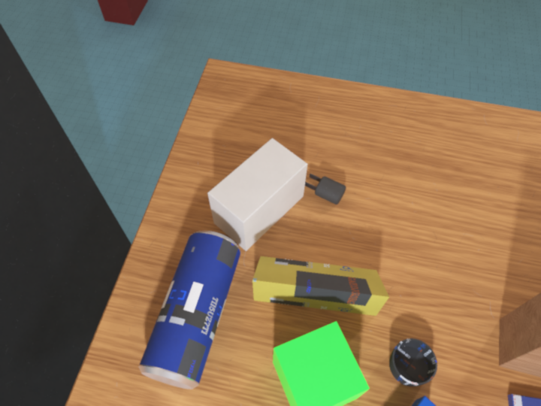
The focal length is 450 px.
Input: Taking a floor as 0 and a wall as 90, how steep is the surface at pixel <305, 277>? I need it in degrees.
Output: 49
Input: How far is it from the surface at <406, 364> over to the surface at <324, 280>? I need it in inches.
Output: 4.2
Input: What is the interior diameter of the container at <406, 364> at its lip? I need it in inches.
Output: 1.4
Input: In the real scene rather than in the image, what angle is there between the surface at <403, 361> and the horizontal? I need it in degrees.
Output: 0
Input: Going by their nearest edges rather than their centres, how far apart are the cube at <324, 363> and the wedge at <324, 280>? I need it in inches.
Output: 1.1
